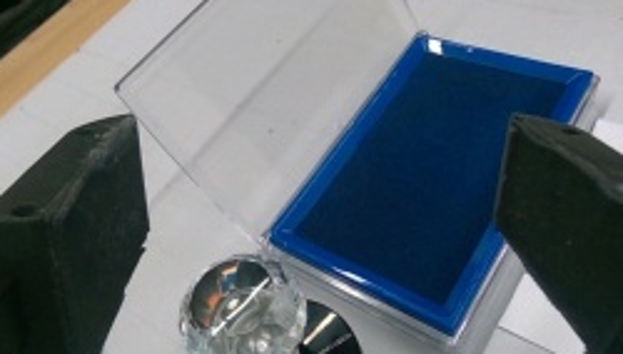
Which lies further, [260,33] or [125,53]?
[125,53]

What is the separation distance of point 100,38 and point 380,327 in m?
0.290

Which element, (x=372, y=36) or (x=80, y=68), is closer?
(x=372, y=36)

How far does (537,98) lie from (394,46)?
76mm

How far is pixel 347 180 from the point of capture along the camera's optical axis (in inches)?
9.07

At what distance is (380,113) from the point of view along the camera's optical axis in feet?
0.818

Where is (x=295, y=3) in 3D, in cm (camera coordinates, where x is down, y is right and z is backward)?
(-7.4, -0.7, -23.3)

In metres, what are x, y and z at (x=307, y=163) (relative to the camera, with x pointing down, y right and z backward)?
(-0.006, -0.002, -0.249)

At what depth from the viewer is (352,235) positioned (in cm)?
21.4

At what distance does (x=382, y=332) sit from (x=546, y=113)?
4.49 inches

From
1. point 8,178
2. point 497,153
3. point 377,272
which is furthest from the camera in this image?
point 8,178

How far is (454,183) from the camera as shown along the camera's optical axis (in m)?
0.218

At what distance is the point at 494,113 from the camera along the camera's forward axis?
235 millimetres

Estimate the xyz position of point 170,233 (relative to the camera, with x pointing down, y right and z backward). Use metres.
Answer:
(0.027, -0.067, -0.255)

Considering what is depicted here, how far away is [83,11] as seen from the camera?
1.467ft

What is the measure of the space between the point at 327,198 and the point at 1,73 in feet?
1.070

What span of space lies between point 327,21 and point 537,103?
98mm

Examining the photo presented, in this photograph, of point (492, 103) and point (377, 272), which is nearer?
point (377, 272)

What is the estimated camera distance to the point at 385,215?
0.711 feet

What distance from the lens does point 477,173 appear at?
0.218 m

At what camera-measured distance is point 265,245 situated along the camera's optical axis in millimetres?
224

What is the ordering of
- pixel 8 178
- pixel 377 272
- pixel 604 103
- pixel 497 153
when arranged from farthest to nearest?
pixel 8 178, pixel 604 103, pixel 497 153, pixel 377 272

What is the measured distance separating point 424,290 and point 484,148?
68 mm
